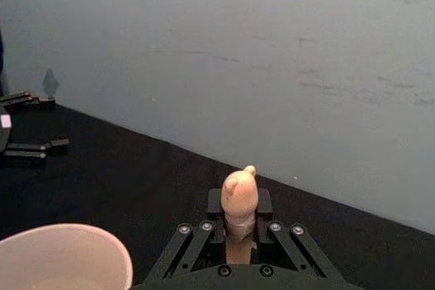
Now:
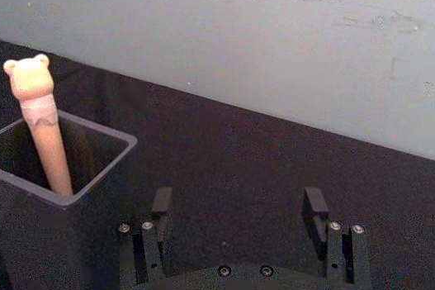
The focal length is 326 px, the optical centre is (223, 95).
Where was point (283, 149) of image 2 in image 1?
[408, 262]
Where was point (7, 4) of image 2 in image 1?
[134, 98]
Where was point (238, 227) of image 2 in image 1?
out of view
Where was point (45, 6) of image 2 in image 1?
[166, 101]
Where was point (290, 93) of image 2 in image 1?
[407, 196]
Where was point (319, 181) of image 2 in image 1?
out of view
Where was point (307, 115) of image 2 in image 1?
[427, 220]
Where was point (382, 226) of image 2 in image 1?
out of view
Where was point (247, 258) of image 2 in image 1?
out of view
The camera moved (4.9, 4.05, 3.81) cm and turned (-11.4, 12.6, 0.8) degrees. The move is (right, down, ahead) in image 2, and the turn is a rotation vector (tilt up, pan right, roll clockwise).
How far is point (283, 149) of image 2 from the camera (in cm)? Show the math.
In image 1: (408, 262)
Lens distortion: small
With the camera's turn undone = (408, 262) rotated by (11.4, -12.6, -0.8) degrees = (315, 174)
Disparity in x = 315 - 283 = 32 px
Pixels from centre = 315 - 223 = 92 px
Depth = (focal length * move right - pixels from centre * move ahead) / disparity = (326 * 4.9 - 92 * 3.81) / 32 = (1597.4 - 350.52) / 32 = 1246.88 / 32 = 39.0 cm
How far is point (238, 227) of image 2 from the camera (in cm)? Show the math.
In image 1: out of view, so can't triangulate
Depth by eye ≈ 28.3 cm
